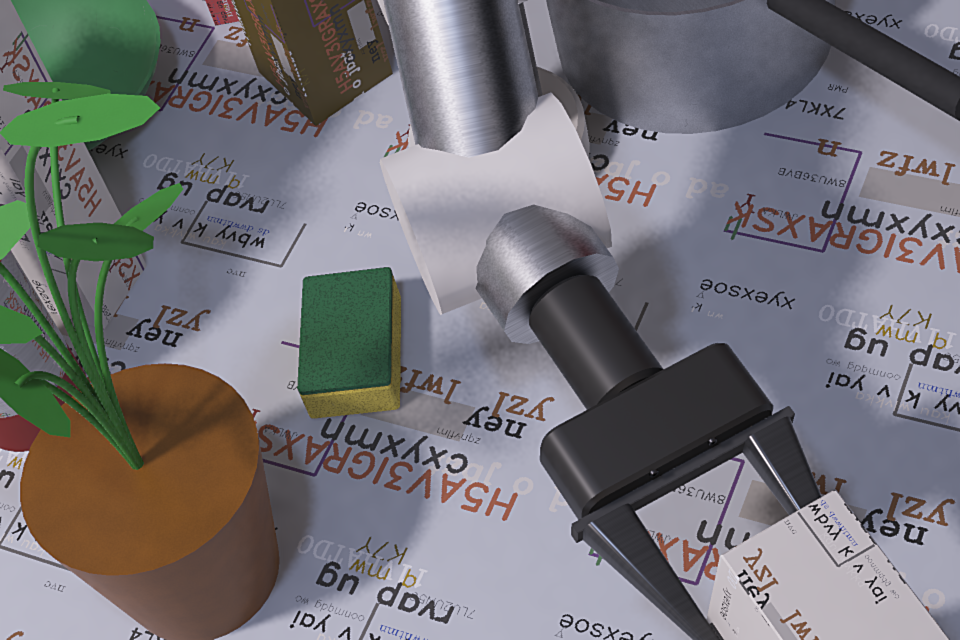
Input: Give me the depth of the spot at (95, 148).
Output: 134.1 centimeters
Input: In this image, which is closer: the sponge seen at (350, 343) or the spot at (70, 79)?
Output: the sponge seen at (350, 343)
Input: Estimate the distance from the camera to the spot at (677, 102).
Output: 122.9 centimeters
